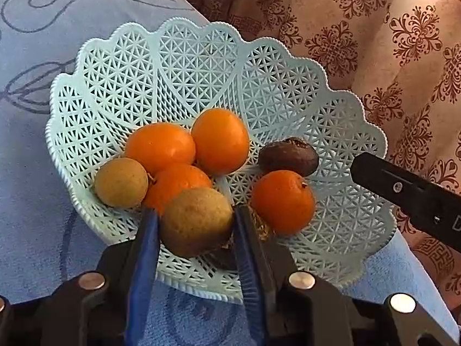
> Plotting raw top-origin pixel (x, y) centers on a standard y-up chart, which point sits nearer the chart's top, the brown-green fruit at (196, 221) or the oranges?
The brown-green fruit.
> To get the oranges sharp after focusing on the brown-green fruit at (196, 221), would the focus have to move closer in?
No.
